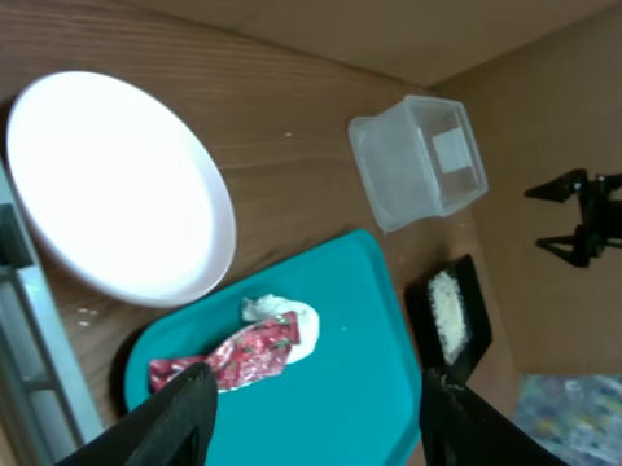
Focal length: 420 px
Prompt: Looking at this wrist-camera photo, should the end effector go up or down to be pointed right at the teal tray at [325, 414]?
Response: down

Prompt: Looking down the gripper's axis, how far ahead of the tips is the teal tray (cm)?
Response: 25.3 centimeters

Prompt: How far do the fingertips need to slide left or right to match up with the white plate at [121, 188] (cm)?
Response: left: 15.8 centimeters

Prompt: Please report the left/right offset of the teal tray from the gripper. Give it in cm.
Response: right: 0.6 centimeters

Prompt: How far forward is the white plate, measured from the fingertips along where the gripper points (cm)?
Response: 24.4 centimeters

